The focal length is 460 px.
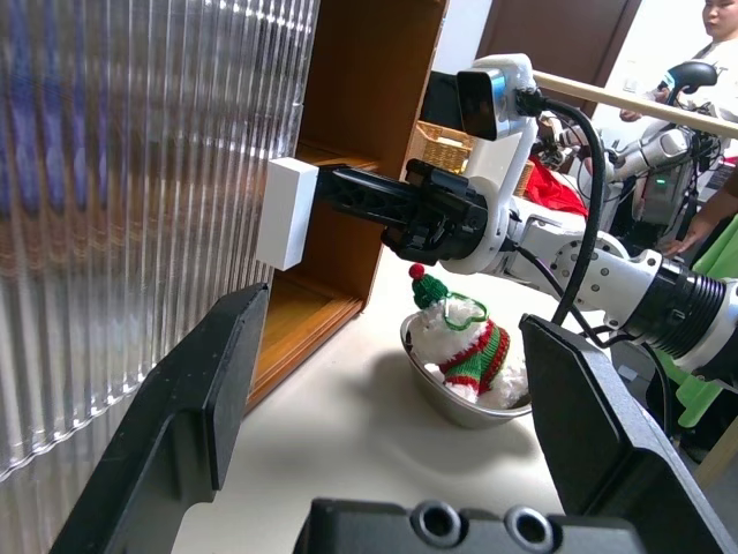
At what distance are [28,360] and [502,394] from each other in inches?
12.94

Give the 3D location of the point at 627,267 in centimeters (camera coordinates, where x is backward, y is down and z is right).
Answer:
(-29.8, -0.7, 17.2)

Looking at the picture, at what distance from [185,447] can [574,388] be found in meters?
0.068

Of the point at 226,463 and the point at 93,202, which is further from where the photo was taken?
the point at 93,202

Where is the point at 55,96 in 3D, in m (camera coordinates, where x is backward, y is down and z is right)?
(-0.121, -0.049, -0.085)

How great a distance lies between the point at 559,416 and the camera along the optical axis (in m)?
0.088

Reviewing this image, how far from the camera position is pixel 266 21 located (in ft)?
0.605

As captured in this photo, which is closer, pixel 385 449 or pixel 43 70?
pixel 43 70

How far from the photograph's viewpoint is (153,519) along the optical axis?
0.065m

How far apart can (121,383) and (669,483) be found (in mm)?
192

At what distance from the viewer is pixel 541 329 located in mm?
101

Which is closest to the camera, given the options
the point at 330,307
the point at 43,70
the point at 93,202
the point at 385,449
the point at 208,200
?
the point at 43,70

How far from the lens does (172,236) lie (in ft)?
0.596

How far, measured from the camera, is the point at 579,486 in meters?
0.080

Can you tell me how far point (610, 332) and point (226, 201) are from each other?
282 millimetres

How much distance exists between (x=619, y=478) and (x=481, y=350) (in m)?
0.315

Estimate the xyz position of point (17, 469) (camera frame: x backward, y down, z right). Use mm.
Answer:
(-156, 67, -122)

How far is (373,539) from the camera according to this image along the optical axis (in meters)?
0.054

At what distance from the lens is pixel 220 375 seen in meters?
0.072

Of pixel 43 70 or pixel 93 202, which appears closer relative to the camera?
pixel 43 70

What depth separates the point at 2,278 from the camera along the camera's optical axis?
12.6 cm

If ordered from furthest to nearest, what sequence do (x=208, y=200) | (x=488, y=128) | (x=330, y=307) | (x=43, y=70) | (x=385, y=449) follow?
1. (x=330, y=307)
2. (x=385, y=449)
3. (x=488, y=128)
4. (x=208, y=200)
5. (x=43, y=70)

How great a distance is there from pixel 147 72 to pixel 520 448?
0.364 meters
